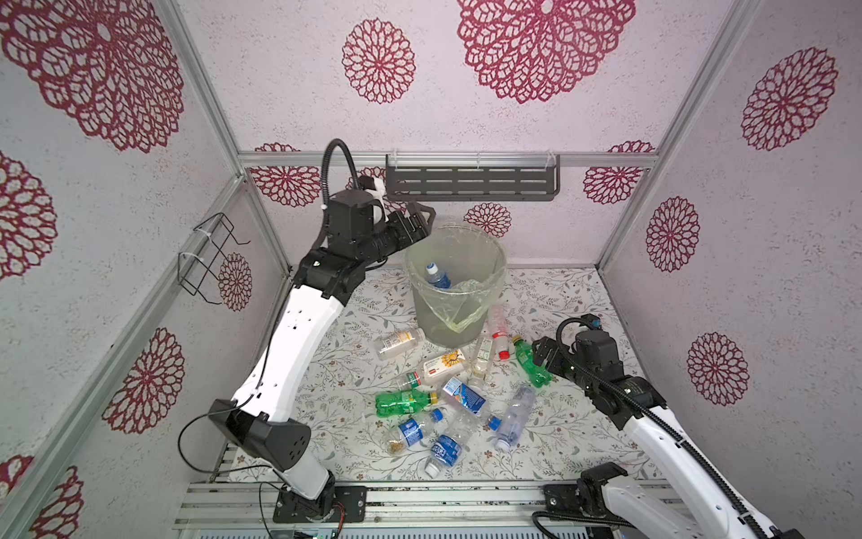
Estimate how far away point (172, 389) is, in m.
0.733
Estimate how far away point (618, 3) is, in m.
0.704
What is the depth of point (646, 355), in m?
1.046
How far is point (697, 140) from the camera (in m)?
0.842
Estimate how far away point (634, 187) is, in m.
1.041
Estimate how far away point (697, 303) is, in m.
0.846
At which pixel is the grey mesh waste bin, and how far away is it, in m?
(428, 328), 1.001 m
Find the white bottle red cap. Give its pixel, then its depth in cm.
(498, 313), 103.9 cm
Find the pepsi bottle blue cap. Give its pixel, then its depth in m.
(409, 432), 0.805 m
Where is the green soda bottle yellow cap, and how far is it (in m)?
(410, 400), 0.853 m
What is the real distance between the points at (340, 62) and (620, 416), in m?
0.935
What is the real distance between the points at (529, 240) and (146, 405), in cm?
115.6
